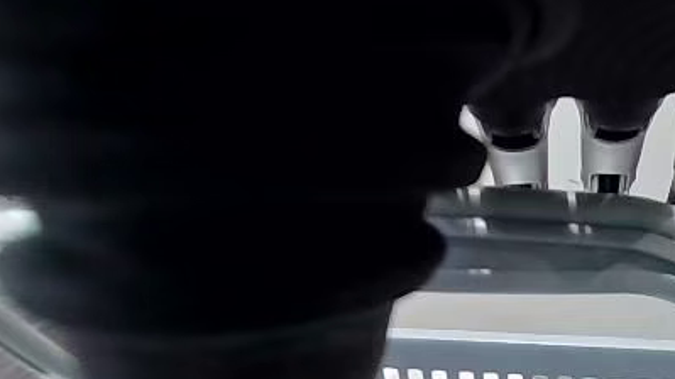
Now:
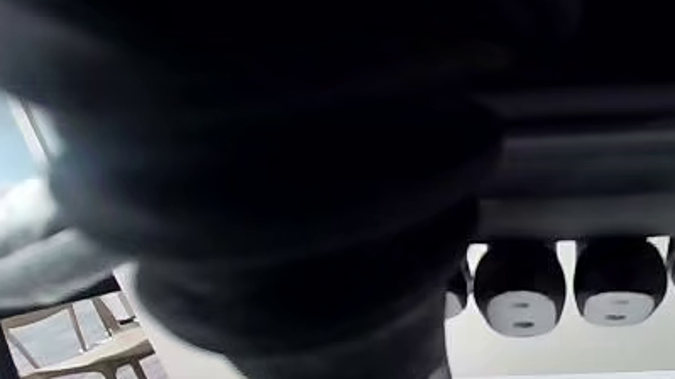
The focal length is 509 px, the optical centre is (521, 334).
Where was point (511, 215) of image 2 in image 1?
moved
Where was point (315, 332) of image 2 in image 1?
on the gripper
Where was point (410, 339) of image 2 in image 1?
on the gripper
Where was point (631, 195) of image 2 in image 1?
moved
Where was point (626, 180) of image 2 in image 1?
moved
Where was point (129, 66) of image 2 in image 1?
on the gripper
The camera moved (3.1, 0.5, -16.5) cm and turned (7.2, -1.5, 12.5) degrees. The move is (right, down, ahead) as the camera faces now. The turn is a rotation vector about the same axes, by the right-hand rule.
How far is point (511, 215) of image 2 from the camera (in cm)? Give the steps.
Match in image 1: it moved, so can't triangulate
Depth ≈ 7.8 cm
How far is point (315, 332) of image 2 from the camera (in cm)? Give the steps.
Match in image 1: it moves with the camera, so can't triangulate
Depth ≈ 6.1 cm
